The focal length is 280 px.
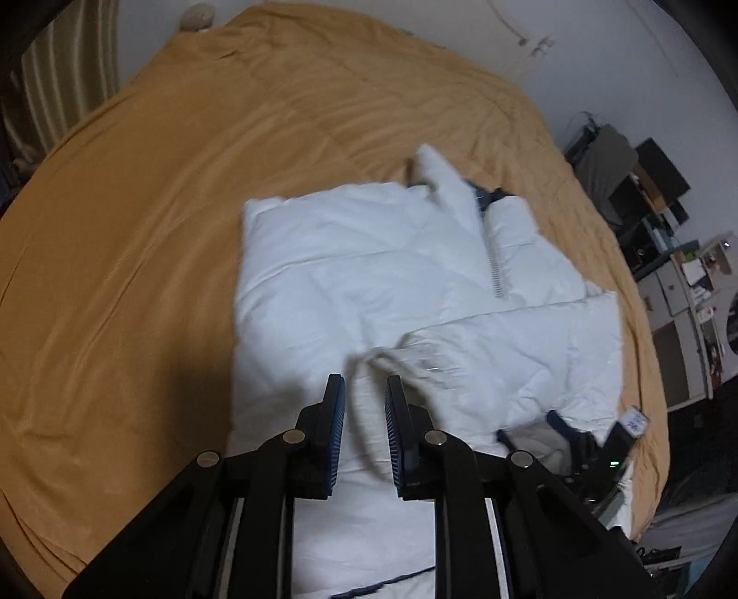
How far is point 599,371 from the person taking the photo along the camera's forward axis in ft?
1.053

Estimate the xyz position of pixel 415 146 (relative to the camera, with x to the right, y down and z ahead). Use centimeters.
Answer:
(9.4, -29.5, 45.3)

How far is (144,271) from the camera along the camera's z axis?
209 mm

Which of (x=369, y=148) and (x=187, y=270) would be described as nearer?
(x=187, y=270)

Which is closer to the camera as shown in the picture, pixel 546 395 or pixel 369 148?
pixel 546 395

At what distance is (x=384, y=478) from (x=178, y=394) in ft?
0.566

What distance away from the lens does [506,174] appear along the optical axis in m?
0.547

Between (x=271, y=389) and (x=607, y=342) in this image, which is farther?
(x=607, y=342)

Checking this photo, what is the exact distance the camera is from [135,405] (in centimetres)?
16.8

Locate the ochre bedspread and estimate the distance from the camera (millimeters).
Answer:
[139,231], 217 millimeters

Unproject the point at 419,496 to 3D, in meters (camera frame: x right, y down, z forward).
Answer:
(0.014, 0.049, 0.062)

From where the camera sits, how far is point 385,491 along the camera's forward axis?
17.3 cm

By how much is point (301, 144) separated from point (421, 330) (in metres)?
0.309

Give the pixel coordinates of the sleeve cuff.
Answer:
[415, 357]

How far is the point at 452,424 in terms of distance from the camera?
0.610 feet

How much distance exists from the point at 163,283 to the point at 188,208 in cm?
9.1

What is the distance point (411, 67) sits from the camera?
2.331 feet

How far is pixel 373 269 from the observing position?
0.806 feet

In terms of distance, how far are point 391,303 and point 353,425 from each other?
105 millimetres
